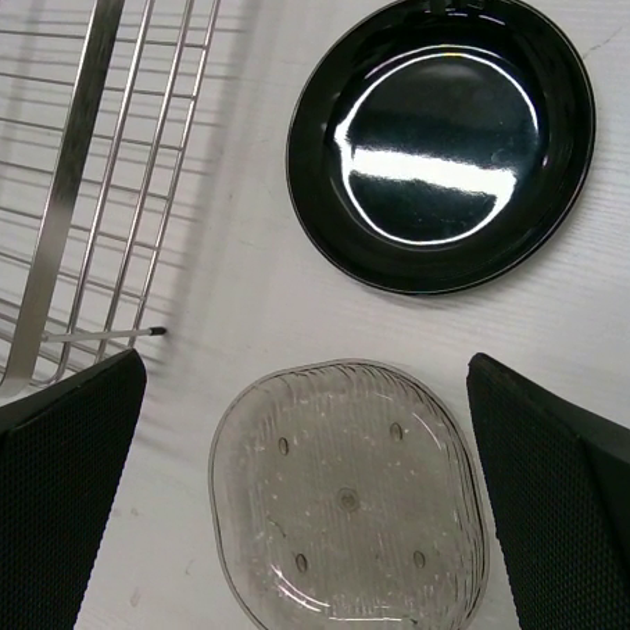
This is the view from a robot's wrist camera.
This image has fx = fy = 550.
How far forward, along the gripper's axis, is the dish rack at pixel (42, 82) from the tips of the jaws in millimetres? Number only.
Answer: 297
lateral offset of the pale translucent plate at pixel (344, 497) from the gripper fingers in millimetres? Number only. Positive means left.
Answer: -15
You're trying to reach the dish rack. Move left or right?
Answer: left
The black plate at pixel (443, 129) left of the gripper? Yes or no?
Answer: No
Does the TCP fall short of the black plate at pixel (443, 129) after 270 mm along its heading? Yes or no?
Answer: No
